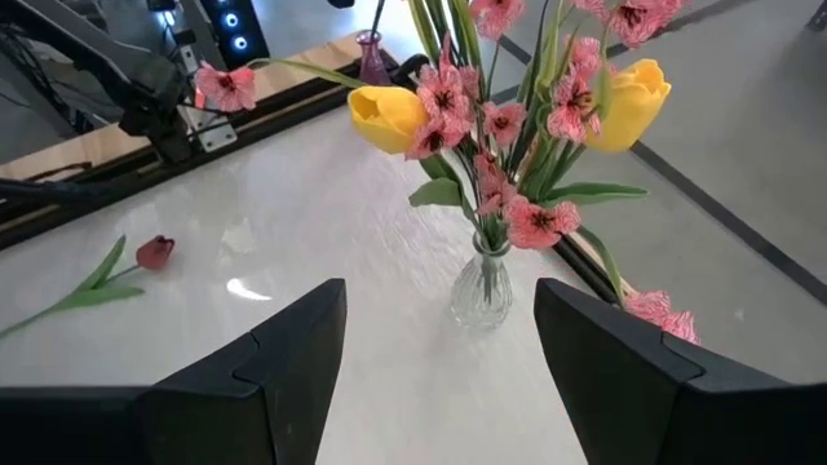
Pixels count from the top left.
Scanning the photo from the right edge inward, does the yellow bud flower at (389, 115) show up later than the blossom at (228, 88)?
A) yes
B) no
Answer: B) no
Mirror this picture across its vertical midline: is the blossom now left or right of centre?
A) left
B) right
Answer: B) right
Lowering the maximum range of a depth filter until one of the blossom or the purple vase is dropped, which goes first?
A) the purple vase
B) the blossom
Answer: A) the purple vase
To make the blossom as far from the camera as the purple vase, which way would the blossom need to move, away from the camera or toward the camera?
A) toward the camera
B) away from the camera
Answer: B) away from the camera
